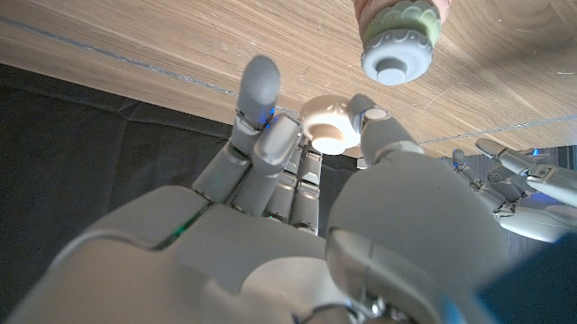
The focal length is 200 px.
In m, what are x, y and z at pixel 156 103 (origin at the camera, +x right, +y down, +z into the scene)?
(-0.411, -0.186, 0.612)

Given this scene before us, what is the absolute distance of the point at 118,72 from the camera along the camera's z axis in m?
0.463

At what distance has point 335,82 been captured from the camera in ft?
1.278

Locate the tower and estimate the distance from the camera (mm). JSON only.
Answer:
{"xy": [400, 40], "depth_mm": 164}

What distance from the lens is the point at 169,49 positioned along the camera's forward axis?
1.174 feet

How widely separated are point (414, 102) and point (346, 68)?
7.07 inches

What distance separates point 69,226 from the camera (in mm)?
522

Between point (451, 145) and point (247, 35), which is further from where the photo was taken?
point (451, 145)

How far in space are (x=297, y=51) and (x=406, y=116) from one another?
1.055 feet

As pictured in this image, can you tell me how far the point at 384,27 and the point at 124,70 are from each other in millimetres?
539

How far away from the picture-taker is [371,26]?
0.183 metres

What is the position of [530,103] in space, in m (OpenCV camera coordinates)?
(0.443, -0.112, 0.373)

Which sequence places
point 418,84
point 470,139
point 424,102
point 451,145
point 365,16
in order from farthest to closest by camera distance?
point 451,145 > point 470,139 > point 424,102 > point 418,84 > point 365,16

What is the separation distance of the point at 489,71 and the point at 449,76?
49 millimetres

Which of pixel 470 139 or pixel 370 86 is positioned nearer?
pixel 370 86

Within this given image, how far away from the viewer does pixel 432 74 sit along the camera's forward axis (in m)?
0.330

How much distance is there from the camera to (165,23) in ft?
0.992

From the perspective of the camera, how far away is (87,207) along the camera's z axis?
540mm
